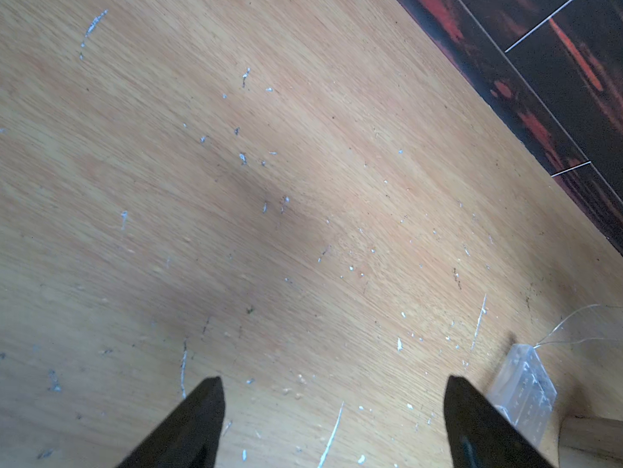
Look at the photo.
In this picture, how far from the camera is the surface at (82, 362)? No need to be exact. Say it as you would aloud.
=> thirteen centimetres
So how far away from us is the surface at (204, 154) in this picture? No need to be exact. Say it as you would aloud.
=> eighteen centimetres
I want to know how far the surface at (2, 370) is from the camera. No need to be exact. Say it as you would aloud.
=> twelve centimetres
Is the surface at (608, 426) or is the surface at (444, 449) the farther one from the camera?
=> the surface at (608, 426)
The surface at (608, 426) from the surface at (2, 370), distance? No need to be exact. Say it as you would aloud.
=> forty-four centimetres
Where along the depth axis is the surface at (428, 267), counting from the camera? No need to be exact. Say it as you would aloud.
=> twenty-five centimetres
